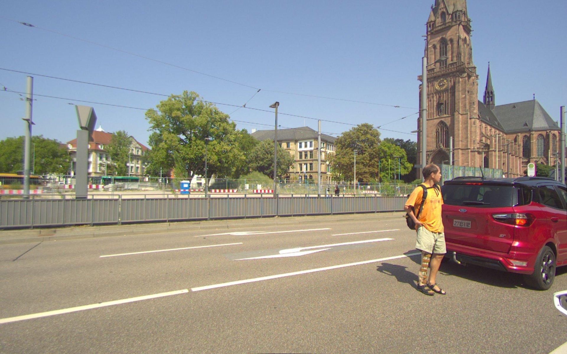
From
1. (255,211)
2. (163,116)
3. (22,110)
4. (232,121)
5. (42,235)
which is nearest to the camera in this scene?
(42,235)

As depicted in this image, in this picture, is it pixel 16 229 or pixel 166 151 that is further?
pixel 166 151

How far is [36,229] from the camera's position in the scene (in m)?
8.14

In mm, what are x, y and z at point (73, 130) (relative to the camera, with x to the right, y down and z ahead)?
(-6365, -1402, 8745)

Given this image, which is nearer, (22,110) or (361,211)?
(361,211)

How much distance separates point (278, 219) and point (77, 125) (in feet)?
24.3

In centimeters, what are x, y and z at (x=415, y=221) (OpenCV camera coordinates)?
(178, 55, 398)

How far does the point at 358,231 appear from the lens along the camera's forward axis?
903cm

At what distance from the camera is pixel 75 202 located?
8.68 metres

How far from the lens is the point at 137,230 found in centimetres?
894

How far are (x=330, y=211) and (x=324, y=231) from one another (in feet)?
14.4

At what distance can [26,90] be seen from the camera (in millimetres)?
16128

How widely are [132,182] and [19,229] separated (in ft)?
227

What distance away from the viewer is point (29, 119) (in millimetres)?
16488

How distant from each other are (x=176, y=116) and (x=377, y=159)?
51.4m

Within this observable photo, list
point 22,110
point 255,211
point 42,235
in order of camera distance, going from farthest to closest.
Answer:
point 22,110 > point 255,211 > point 42,235

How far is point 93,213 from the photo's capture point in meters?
8.90

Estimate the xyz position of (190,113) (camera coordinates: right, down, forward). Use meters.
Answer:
(-21.84, -14.38, 66.48)

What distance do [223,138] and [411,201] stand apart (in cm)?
6790

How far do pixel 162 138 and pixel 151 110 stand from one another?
721cm

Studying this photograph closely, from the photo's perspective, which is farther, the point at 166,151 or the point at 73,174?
the point at 166,151

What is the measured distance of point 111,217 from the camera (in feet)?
29.9

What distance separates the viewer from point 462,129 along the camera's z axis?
77.3 metres
